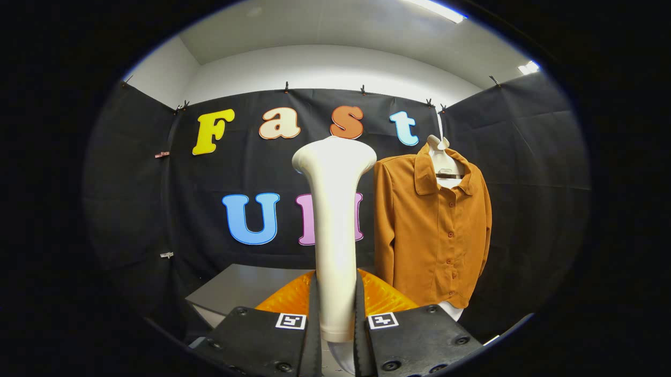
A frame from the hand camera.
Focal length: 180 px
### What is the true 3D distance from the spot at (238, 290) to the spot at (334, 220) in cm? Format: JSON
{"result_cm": 46.0}

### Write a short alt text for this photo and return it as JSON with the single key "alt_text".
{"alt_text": "Fisheye view of a gripper holding a white object in front of a hanging orange-brown shirt and colorful letters on a black backdrop"}

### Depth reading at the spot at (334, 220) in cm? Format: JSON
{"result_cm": 13.1}

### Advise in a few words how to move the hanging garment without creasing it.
Lift it by its hanger

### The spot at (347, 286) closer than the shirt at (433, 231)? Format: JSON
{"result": true}

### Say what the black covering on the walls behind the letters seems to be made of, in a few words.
Black fabric

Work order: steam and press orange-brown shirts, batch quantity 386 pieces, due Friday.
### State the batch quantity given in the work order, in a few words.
386 pieces

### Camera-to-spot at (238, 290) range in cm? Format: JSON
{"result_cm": 35.3}

